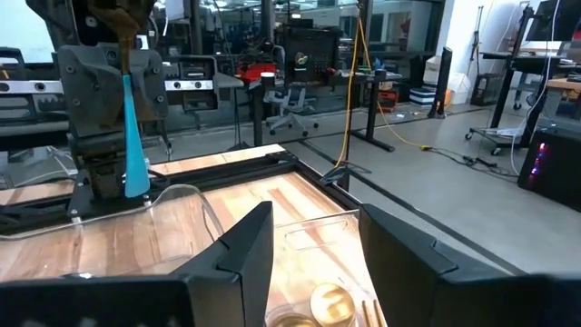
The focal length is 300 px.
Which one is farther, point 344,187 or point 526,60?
point 526,60

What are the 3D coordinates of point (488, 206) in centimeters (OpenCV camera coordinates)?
(143.5, 32.7, 217.0)

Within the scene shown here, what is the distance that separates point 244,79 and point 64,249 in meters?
2.23

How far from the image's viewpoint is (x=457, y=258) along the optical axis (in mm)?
65

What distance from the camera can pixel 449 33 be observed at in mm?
4593

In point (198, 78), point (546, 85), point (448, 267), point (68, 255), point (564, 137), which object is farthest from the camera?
point (546, 85)

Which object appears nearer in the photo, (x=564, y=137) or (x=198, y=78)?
(x=198, y=78)

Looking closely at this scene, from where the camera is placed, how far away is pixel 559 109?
2409 mm

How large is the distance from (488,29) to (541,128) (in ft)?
9.97

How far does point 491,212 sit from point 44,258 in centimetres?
246.2

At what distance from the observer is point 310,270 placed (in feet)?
1.29

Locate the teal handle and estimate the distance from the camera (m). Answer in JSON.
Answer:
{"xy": [134, 136], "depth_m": 0.228}

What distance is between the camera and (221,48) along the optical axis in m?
3.26

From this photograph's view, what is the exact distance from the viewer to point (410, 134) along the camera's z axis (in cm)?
365.6

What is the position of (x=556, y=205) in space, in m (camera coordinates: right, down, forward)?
(1.971, 0.325, 2.196)

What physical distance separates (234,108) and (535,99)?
3.06 metres

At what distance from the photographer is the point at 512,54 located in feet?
9.56

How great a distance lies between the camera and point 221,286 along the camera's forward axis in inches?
1.83
